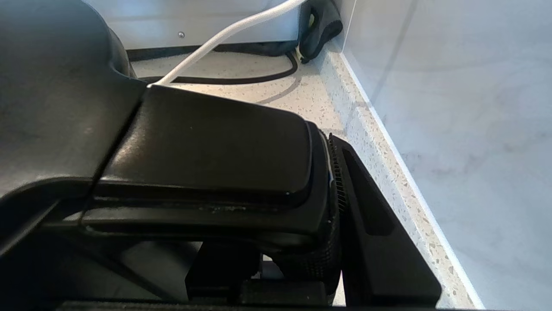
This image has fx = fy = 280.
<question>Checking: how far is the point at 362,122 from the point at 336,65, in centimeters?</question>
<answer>approx. 9.2 cm</answer>
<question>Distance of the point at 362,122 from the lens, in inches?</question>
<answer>approx. 11.2 in</answer>
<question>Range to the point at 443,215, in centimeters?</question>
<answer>approx. 19.6 cm</answer>
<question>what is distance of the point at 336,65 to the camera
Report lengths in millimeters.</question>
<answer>approx. 336 mm</answer>
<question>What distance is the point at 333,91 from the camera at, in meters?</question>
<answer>approx. 0.338 m</answer>
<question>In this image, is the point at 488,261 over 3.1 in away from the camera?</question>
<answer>yes</answer>
